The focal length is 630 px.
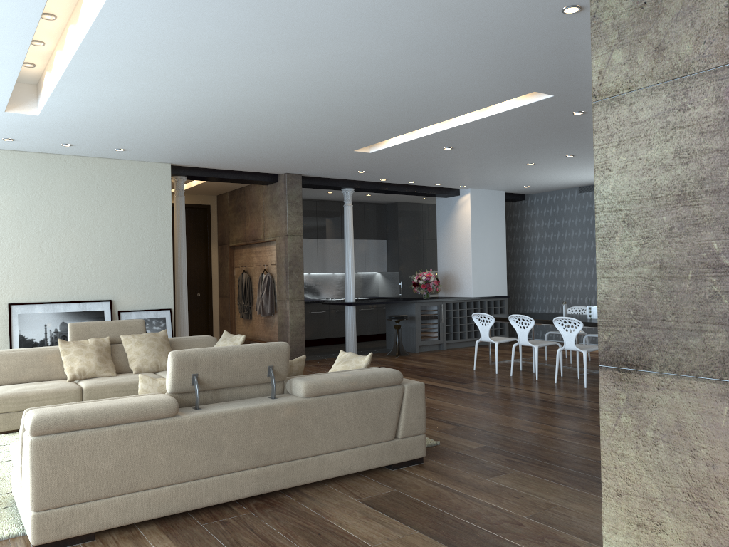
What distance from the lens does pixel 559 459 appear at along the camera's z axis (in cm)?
460

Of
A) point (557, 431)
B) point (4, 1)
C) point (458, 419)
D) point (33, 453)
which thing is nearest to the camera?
point (33, 453)

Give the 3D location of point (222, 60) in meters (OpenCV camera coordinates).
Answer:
(-1.06, -1.59, 4.70)

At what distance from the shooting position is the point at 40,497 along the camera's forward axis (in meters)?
3.18

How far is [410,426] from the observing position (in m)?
4.49

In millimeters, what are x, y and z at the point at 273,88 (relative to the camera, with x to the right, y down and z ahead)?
(-787, -1589, 5429)

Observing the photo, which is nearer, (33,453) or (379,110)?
(33,453)

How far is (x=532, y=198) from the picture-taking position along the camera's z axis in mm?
13015

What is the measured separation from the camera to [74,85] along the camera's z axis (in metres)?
5.21

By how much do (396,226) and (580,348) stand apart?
675 cm

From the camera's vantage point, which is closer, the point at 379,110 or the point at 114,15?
the point at 114,15

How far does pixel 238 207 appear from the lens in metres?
11.3

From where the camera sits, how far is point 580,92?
5758mm

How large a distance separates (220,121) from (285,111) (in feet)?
2.59

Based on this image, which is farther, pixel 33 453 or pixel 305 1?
pixel 305 1

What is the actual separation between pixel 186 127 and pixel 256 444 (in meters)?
4.07

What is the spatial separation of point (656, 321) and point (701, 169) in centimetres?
53

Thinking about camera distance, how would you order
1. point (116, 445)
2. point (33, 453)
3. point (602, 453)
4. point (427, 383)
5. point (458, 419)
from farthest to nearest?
point (427, 383) > point (458, 419) > point (116, 445) > point (33, 453) > point (602, 453)

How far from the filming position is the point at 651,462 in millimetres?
2232

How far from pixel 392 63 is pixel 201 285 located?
8149mm

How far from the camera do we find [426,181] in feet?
35.8

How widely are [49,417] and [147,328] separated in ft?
17.8

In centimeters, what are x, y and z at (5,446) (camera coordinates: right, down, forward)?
(-297, 143, 522)
